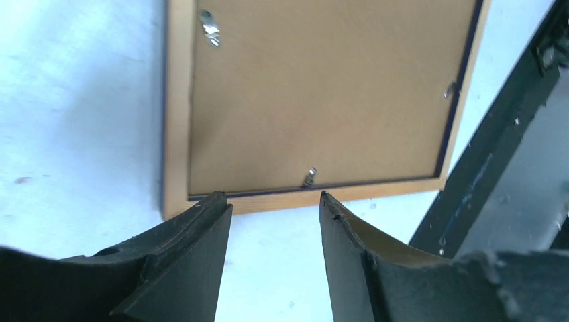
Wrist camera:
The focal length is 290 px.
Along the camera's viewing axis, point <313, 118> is 25.6 cm out.
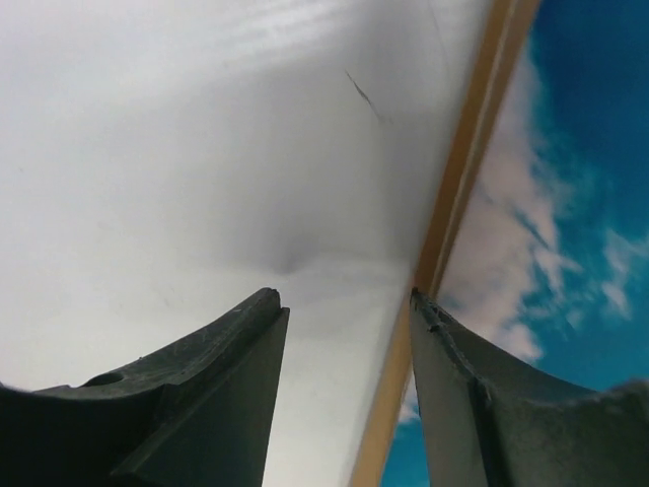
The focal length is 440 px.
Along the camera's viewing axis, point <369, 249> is 14.8 cm out.
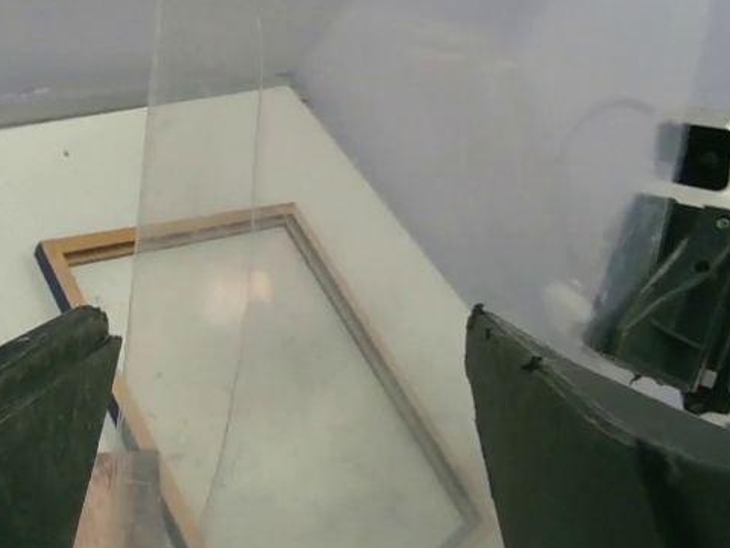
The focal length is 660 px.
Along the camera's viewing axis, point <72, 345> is 12.1 cm out.
